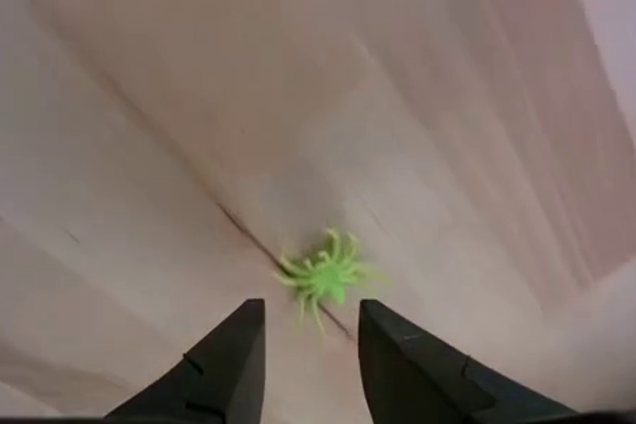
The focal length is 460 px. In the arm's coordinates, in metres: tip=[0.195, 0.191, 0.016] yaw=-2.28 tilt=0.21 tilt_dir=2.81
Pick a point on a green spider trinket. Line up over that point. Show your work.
Green spider trinket: at (322, 274)
Where the gripper would land: (310, 273)
Gap right in the image ≈ 0.004 m
Gap up in the image ≈ 0.000 m
Image right, in the arm's axes = (cos(yaw), sin(yaw)) = (cos(-2.28), sin(-2.28)) = (-0.651, -0.759)
Image up, in the arm's axes = (-sin(yaw), cos(yaw)) = (0.759, -0.651)
Move = gap right × image right + gap up × image up = 0.004 × (-0.651, -0.759) + 0.000 × (0.759, -0.651) = (-0.003, -0.003) m
Target = tip + move = (0.195, 0.191) + (-0.003, -0.003) = (0.192, 0.188) m
Distance to move = √((-0.003)² + (-0.003)²) = 0.004 m
Lined up already (within 0.02 m)? 0.004 < 0.02, so yes
